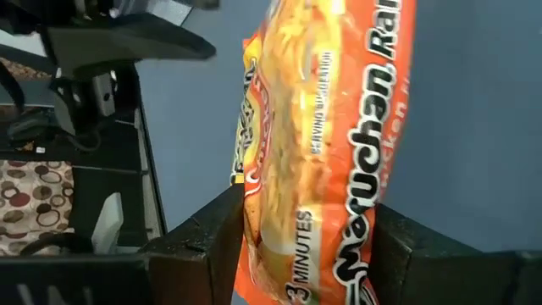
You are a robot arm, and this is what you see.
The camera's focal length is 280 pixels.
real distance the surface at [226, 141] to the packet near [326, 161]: 15.4 cm
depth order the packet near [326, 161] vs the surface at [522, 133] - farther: the surface at [522, 133]
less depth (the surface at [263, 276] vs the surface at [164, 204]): the surface at [263, 276]
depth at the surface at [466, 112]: 10.2 cm
